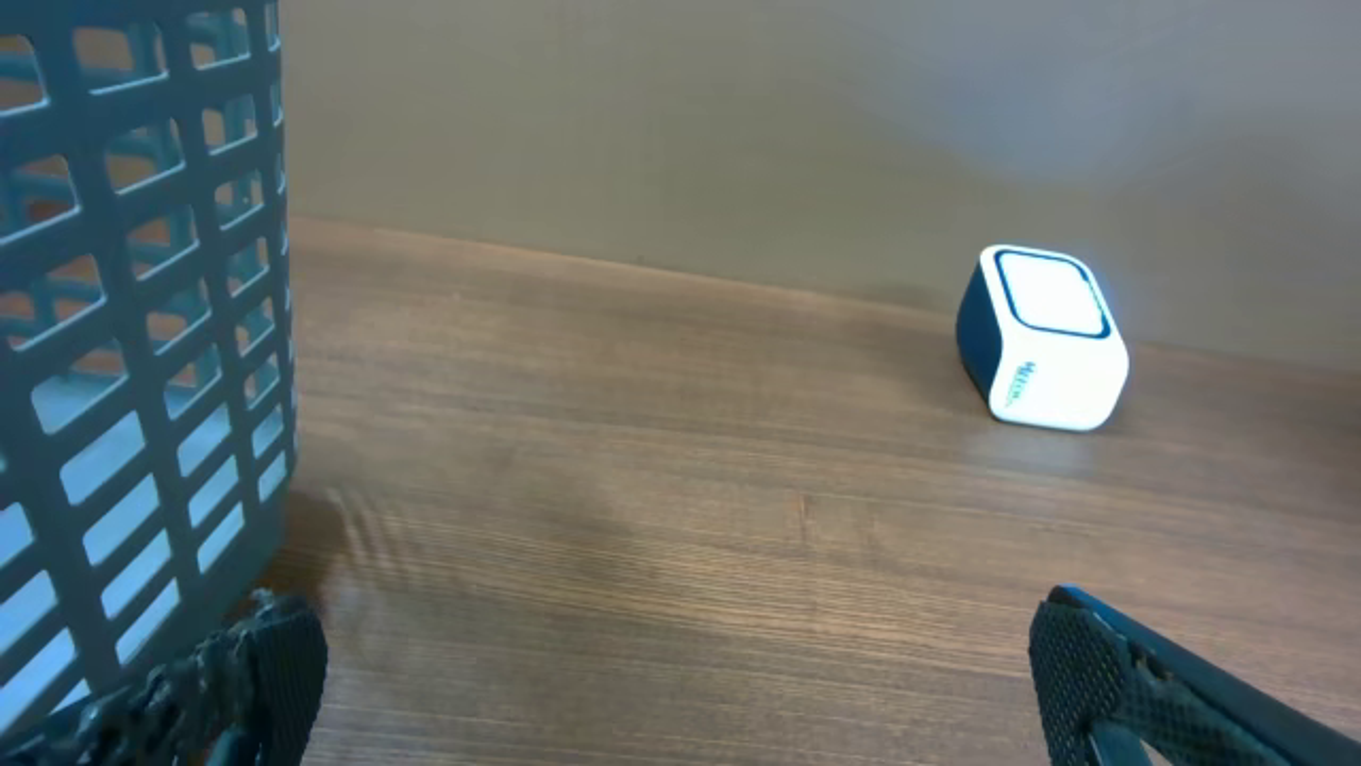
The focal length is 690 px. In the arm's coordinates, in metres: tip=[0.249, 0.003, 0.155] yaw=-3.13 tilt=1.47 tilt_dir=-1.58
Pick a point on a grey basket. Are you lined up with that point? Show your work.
Grey basket: at (149, 401)
Spot straight below the gripper: below the picture
Error right in the picture ≈ -0.141 m
Error up in the picture ≈ 0.094 m
Picture right, in the arm's axes = (cos(yaw), sin(yaw)) = (cos(-3.13), sin(-3.13)) = (-1.000, -0.012)
Picture up, in the arm's axes = (-sin(yaw), cos(yaw)) = (0.012, -1.000)
Move = error right · picture right + error up · picture up = -0.141 · (-1.000, -0.012) + 0.094 · (0.012, -1.000) = (0.142, -0.092) m
Target = tip + move = (0.249, 0.003) + (0.142, -0.092) = (0.391, -0.089) m
Length of the move = √(0.142² + (-0.092)²) = 0.169 m
Lined up (within 0.02 m)? 0.169 ≥ 0.02, so no
